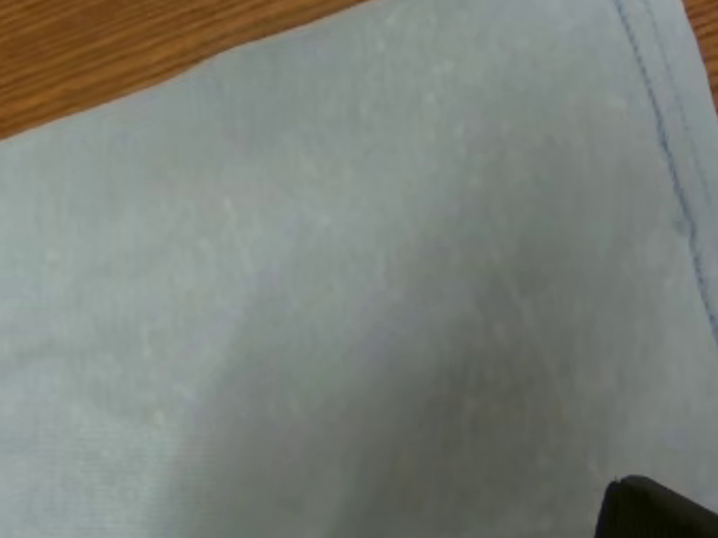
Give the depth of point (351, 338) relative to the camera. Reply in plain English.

Depth: 19.2 cm.

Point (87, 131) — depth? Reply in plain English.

20.2 cm, roughly.

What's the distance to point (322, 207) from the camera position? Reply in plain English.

Roughly 19.5 cm from the viewpoint.

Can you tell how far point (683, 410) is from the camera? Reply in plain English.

Looks like 18.5 cm.

